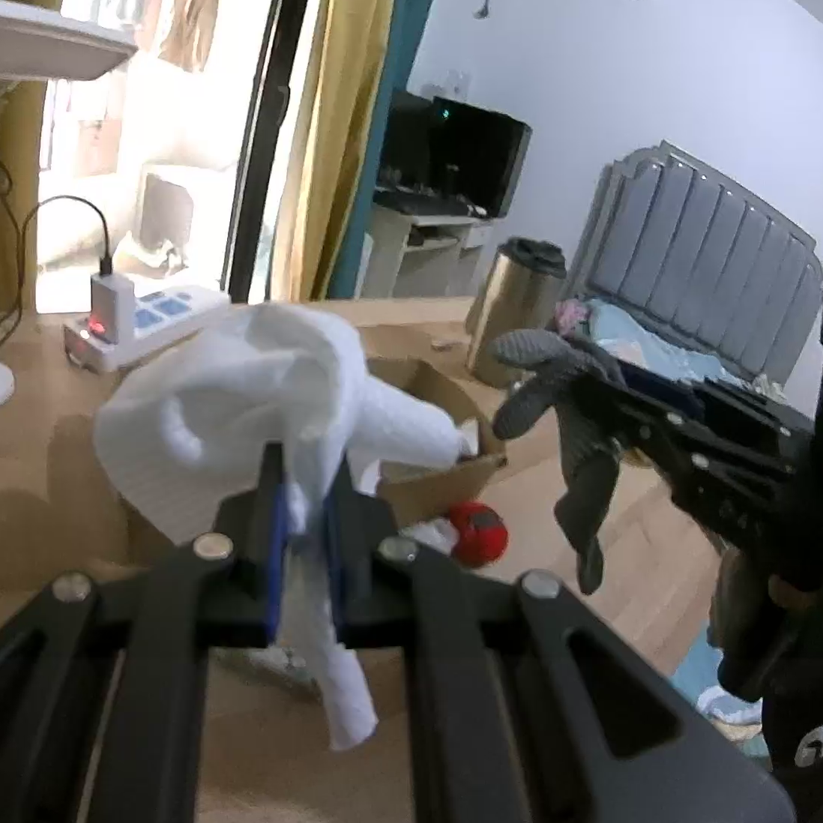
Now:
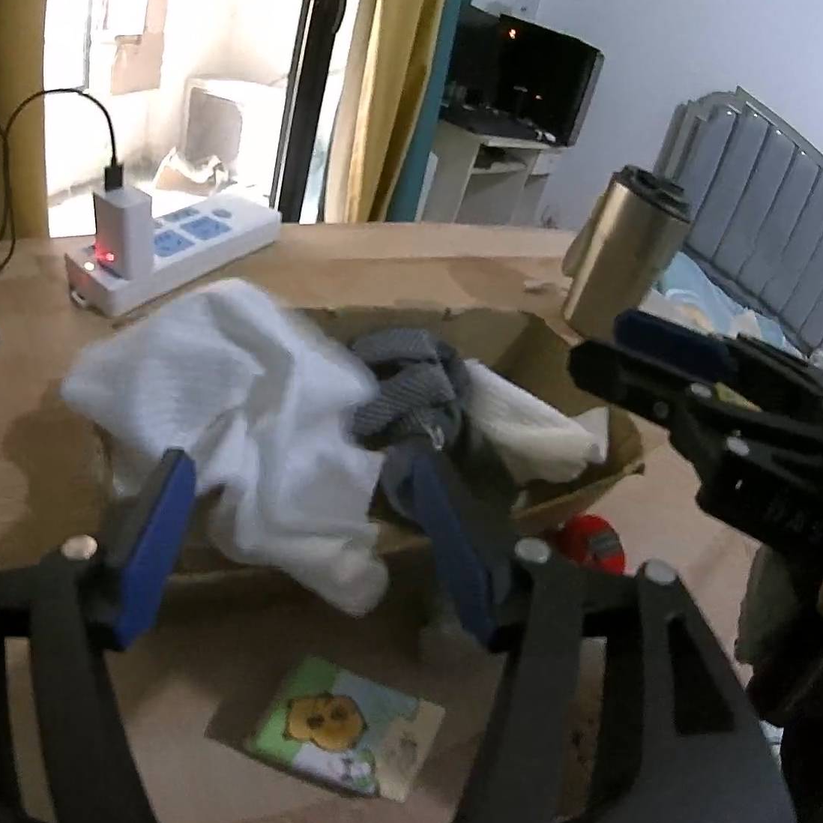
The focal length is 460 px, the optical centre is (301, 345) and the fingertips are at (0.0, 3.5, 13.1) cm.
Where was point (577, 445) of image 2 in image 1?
[451, 441]
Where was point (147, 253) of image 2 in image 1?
[130, 326]
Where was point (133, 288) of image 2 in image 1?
[119, 352]
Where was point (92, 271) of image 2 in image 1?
[88, 339]
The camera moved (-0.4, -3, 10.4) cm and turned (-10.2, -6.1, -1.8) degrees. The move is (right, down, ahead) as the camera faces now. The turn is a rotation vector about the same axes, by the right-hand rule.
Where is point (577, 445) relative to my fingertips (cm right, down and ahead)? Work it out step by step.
Match in image 1: (451, 441)
Lens distortion: too large to triangulate
Depth by eye ≈ 19.5 cm
Right of the camera ≈ 13.7 cm
Down from the camera ≈ 5.0 cm
Offset = (right, down, depth) − fingertips = (13.7, 5.0, 19.5) − (0.0, 3.5, 13.1) = (13.7, 1.5, 6.4) cm
Is that point where the fingertips would close? no
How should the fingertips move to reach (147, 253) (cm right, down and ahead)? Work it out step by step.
Match in image 1: (130, 326)
Lens distortion: small
Corrected for the turn = (130, 326) rotated by (10.2, 6.1, 1.8) degrees = (182, 240)
Disparity in x = 182 − 147 = 35 px
Pixels from centre = 182 − 301 = -119 px
Depth = (focal length × move right − pixels from centre × move ahead) / disparity = (460 × (-0.4) − (-119) × 10.4) / 35 = (-184 − (-1237.6)) / 35 = 1053.6 / 35 = 30.1 cm
Right of the camera ≈ -10.6 cm
Down from the camera ≈ -6.3 cm
Offset = (right, down, depth) − fingertips = (-10.6, -6.3, 30.1) − (0.0, 3.5, 13.1) = (-10.6, -9.8, 17.0) cm
Is that point where the fingertips would close? no
